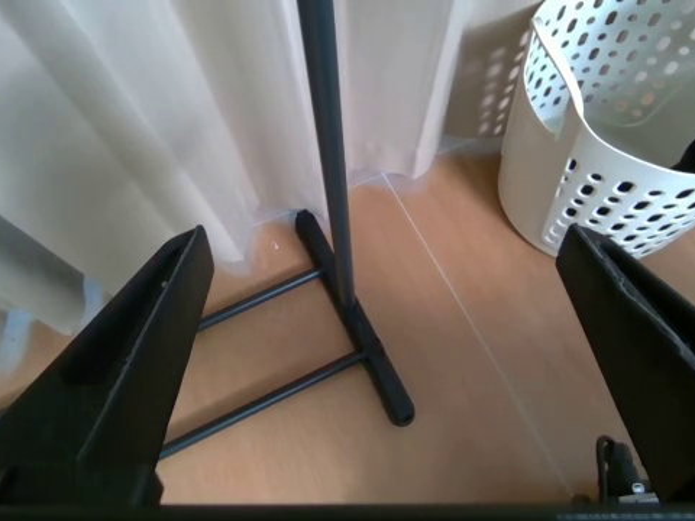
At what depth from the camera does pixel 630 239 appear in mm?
709

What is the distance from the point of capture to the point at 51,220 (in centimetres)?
60.9

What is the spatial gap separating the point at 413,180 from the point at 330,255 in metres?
0.240

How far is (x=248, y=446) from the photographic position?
2.428 feet

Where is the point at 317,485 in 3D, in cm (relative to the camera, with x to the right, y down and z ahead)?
(-4.5, 33.6, 71.1)

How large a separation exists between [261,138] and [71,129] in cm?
24.3

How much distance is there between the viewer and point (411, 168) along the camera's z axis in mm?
875

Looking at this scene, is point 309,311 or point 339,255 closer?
point 339,255

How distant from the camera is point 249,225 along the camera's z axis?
34.11 inches

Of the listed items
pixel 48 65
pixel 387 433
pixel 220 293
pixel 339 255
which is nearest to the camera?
pixel 48 65

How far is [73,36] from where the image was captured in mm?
422

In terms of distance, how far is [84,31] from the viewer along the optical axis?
1.359 ft

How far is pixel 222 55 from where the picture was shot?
575mm

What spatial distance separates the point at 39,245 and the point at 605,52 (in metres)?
0.955

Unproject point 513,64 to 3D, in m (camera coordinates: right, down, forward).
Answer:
(0.272, -0.323, 0.780)

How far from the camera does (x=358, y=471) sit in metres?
0.716

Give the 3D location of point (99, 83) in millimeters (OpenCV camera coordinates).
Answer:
(-247, -177, 476)

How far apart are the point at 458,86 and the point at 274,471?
691 millimetres

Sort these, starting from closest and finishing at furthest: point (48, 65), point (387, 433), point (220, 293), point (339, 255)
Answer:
point (48, 65) < point (339, 255) < point (387, 433) < point (220, 293)

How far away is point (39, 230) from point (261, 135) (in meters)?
0.314

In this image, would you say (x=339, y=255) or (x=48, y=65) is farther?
(x=339, y=255)

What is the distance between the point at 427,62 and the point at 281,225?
39.8 cm
